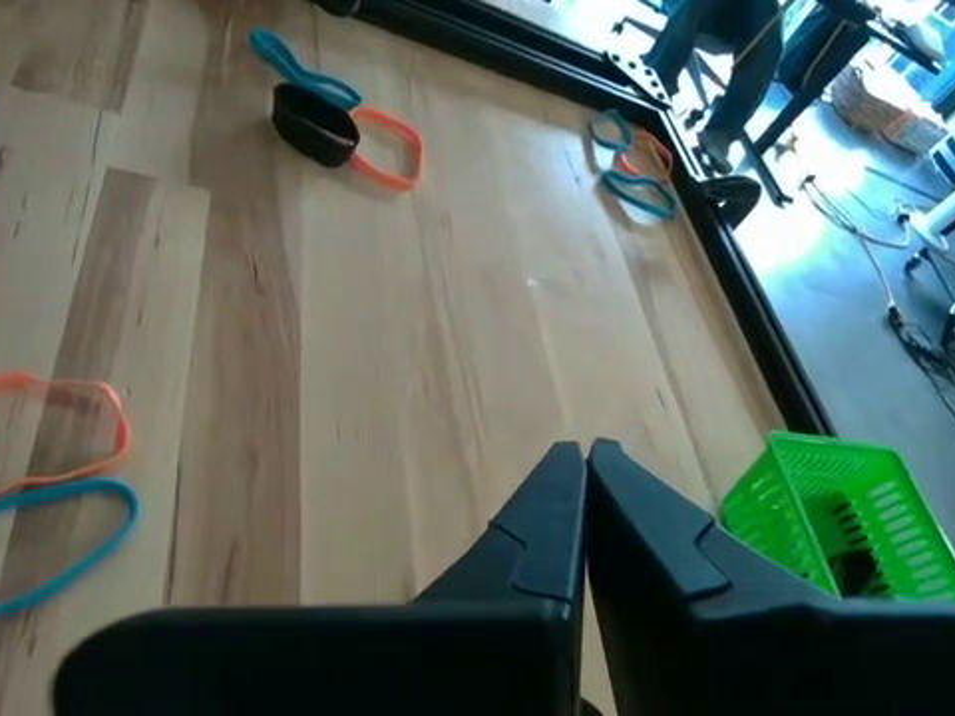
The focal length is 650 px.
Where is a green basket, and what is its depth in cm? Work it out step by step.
Pixel: (824, 500)
Edges: (726, 499), (944, 535)
Apparent span = √((944 − 726)² + (535 − 499)²) = 221 px
Physical span ≈ 11.9 cm
Depth = focal length × physical span / apparent span = 650 × 11.9 / 221 = 35.0 cm
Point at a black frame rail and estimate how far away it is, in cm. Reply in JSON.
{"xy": [585, 76], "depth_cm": 57.8}
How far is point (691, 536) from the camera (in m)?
0.070
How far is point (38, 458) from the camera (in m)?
0.214
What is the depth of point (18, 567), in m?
0.195
